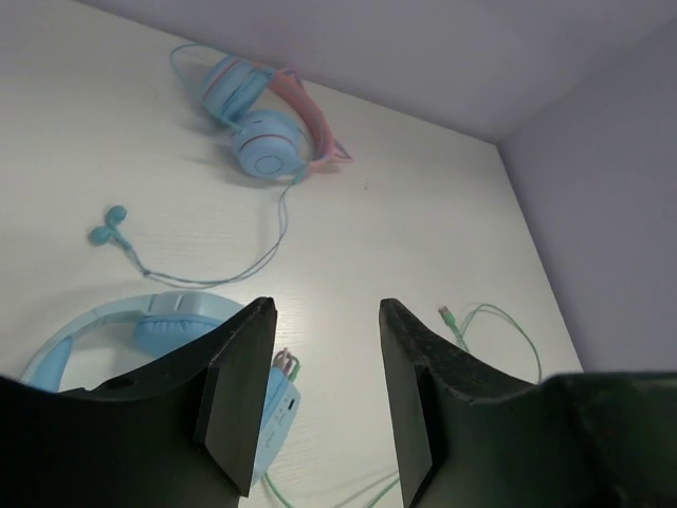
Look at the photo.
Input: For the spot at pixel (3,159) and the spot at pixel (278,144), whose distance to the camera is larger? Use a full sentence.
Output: Between the spot at pixel (3,159) and the spot at pixel (278,144), the greater distance from the camera belongs to the spot at pixel (278,144).
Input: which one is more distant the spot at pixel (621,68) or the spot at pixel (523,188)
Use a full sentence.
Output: From the camera's viewpoint, the farther of the spot at pixel (621,68) and the spot at pixel (523,188) is the spot at pixel (523,188).
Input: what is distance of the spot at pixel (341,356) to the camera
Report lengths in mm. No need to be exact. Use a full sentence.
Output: In this image, the depth of the spot at pixel (341,356) is roughly 494 mm.
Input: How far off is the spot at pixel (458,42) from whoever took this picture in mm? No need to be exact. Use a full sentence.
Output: Seen from the camera, the spot at pixel (458,42) lies at a depth of 669 mm.
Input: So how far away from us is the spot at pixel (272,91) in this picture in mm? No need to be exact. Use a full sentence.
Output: Looking through the camera, the spot at pixel (272,91) is about 602 mm away.
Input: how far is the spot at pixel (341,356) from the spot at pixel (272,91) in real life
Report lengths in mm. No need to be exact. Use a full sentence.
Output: distance from the spot at pixel (272,91) to the spot at pixel (341,356) is roughly 389 mm
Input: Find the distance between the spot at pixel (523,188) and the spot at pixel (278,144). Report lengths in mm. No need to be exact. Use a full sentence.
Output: The actual distance between the spot at pixel (523,188) and the spot at pixel (278,144) is close to 663 mm.
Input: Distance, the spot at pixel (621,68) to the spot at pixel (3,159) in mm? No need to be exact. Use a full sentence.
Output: A string stretched from the spot at pixel (621,68) to the spot at pixel (3,159) would measure 966 mm.
